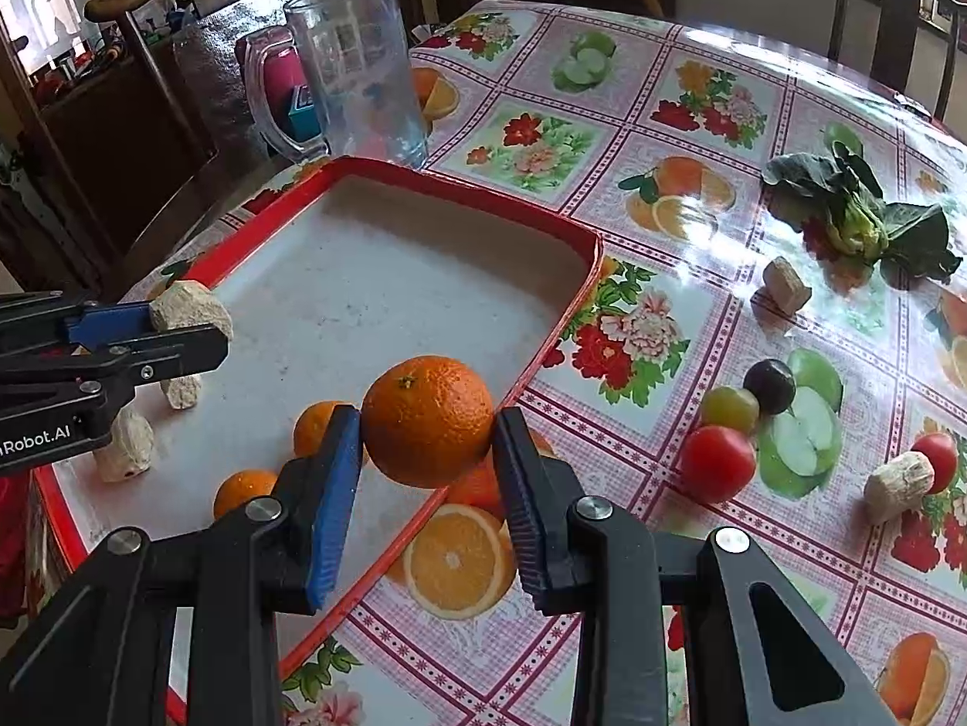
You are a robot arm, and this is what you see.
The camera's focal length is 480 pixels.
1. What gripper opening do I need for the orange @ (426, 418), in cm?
It measures about 3.4 cm.
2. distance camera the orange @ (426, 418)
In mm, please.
Looks like 110 mm.
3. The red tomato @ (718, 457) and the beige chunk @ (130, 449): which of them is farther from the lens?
The beige chunk is the more distant one.
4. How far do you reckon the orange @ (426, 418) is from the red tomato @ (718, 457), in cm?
My estimate is 12.5 cm.
